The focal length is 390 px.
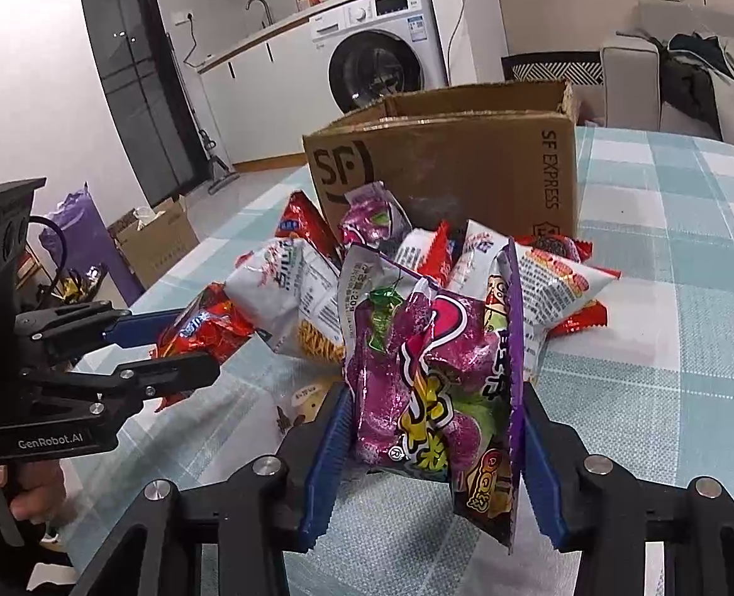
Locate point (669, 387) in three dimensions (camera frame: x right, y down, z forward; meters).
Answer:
(0.145, 0.045, 0.142)

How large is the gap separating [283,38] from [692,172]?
8.371ft

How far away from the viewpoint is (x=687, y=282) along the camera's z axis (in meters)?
0.188

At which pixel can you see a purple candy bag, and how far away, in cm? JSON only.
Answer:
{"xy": [432, 385], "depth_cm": 10.4}

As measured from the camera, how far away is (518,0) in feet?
5.521

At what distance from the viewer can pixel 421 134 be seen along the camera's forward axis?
0.229 m

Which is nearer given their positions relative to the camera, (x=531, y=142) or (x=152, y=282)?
(x=531, y=142)

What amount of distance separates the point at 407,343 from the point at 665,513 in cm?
8.2

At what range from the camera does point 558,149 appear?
0.191m

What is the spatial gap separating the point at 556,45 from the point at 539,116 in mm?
2317

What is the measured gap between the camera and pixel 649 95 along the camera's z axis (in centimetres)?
95.7

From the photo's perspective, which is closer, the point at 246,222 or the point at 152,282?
the point at 246,222

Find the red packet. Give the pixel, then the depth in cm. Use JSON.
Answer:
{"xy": [199, 329], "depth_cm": 19.5}

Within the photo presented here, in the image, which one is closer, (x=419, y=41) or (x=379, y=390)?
(x=379, y=390)

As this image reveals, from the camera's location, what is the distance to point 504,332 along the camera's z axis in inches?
4.04

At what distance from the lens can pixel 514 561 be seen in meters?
0.112

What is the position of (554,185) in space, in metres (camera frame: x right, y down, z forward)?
(0.111, -0.069, 0.207)

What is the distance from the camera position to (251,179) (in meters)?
2.916

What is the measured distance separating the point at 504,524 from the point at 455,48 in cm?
202.8
